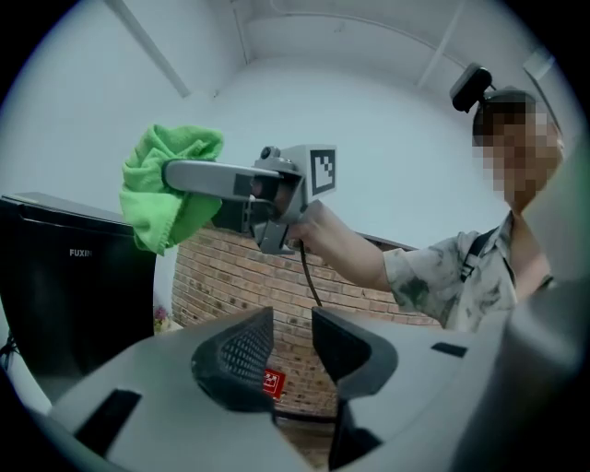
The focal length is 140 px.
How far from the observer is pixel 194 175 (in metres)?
0.08

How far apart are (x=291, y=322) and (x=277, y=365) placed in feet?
1.06

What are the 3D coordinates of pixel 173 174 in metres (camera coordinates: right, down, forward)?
(-0.084, -0.043, 0.074)

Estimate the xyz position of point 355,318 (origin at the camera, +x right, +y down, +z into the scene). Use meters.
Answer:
(0.040, 0.054, 0.079)

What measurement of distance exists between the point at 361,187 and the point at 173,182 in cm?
67.9

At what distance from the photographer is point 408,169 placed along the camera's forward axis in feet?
1.91

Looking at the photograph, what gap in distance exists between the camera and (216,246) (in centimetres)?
72.7

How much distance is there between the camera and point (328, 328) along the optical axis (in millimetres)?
83

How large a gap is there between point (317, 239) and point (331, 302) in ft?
1.86

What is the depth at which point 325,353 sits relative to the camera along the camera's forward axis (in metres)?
0.09

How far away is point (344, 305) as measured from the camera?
65.2 cm

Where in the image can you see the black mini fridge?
(74, 296)

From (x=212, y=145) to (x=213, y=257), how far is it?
0.77m

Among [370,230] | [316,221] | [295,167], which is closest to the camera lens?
[295,167]

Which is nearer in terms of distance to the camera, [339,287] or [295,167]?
[295,167]

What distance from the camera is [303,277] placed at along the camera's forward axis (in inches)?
26.98

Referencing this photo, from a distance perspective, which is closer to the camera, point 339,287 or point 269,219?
point 269,219

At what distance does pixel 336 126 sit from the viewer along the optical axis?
0.62m
